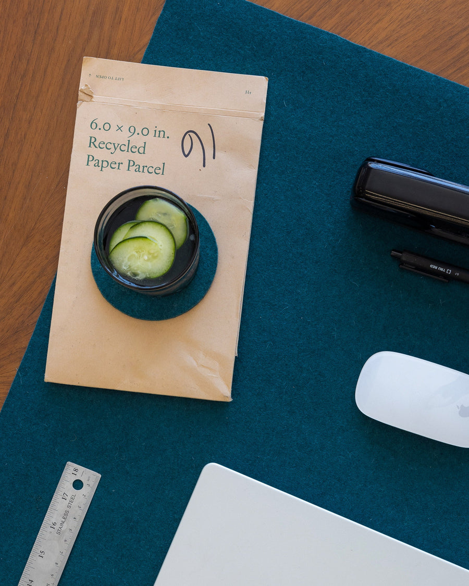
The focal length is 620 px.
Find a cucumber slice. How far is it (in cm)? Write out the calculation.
Pixel: (144, 256)
Opposite edges: (112, 263), (174, 248)
Size in the image = √((174 - 112)² + (263 - 248)²) = 64 px
Physical size ≈ 4.7 cm
Depth = focal length × physical size / size in the image = 620 × 4.7 / 64 = 45.5 cm
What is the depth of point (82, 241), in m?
0.515
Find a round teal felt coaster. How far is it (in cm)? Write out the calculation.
Pixel: (169, 301)
Opposite edges: (112, 304), (217, 262)
Size in the image = √((217 - 112)² + (304 - 262)²) = 113 px
Physical size ≈ 9.3 cm
Depth = focal length × physical size / size in the image = 620 × 9.3 / 113 = 51.0 cm
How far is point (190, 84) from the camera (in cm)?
51.9
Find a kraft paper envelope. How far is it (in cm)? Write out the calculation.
Pixel: (155, 156)
Opposite edges: (136, 390), (176, 69)
Size in the image = √((176 - 136)² + (390 - 69)²) = 323 px
Physical size ≈ 26.9 cm
Depth = focal length × physical size / size in the image = 620 × 26.9 / 323 = 51.6 cm
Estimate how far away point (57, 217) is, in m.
0.531
